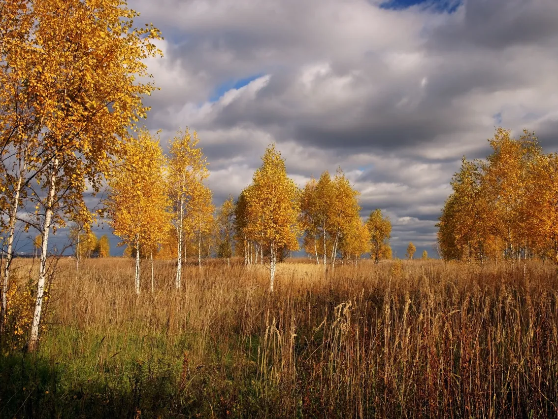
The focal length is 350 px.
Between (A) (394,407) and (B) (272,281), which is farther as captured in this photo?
(B) (272,281)

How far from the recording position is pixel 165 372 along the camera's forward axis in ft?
18.4

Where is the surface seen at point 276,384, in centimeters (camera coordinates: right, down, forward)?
(-3, 237, 468)

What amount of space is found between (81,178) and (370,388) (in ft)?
20.7

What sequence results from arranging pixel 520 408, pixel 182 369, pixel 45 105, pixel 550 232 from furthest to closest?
pixel 550 232 → pixel 45 105 → pixel 182 369 → pixel 520 408

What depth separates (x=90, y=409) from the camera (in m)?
4.59

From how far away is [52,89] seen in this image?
642 cm

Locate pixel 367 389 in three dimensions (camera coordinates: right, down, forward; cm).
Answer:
(103, 210, 404)

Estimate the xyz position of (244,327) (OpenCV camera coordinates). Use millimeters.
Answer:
(-826, 2779, 8207)

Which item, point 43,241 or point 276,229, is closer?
point 43,241

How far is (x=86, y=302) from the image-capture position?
9242 mm

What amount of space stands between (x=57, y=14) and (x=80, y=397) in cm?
692

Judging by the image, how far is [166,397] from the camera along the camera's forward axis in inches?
181

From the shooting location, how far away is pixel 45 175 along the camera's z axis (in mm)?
6797

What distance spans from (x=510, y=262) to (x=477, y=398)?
18581mm

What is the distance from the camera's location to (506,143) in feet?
74.0

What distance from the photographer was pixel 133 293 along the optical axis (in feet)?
36.3

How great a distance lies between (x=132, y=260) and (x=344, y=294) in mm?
38287

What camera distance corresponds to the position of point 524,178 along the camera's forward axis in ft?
68.4

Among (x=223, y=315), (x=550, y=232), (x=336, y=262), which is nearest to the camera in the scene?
(x=223, y=315)

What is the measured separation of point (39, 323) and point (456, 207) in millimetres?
23016

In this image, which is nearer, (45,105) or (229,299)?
(45,105)

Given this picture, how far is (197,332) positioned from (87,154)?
4340mm
